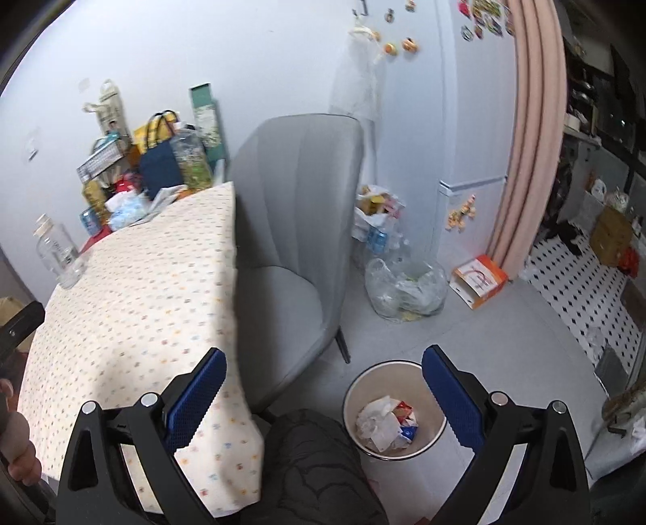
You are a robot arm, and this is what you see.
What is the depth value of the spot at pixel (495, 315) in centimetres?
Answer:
The camera is 101.9cm from the spot at pixel (495, 315).
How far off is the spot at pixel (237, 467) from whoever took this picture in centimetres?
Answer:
Its depth is about 19.0cm.
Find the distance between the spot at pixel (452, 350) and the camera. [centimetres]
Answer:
Estimated at 94.9cm.
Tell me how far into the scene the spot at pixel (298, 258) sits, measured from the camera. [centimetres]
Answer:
That's 74.4cm.
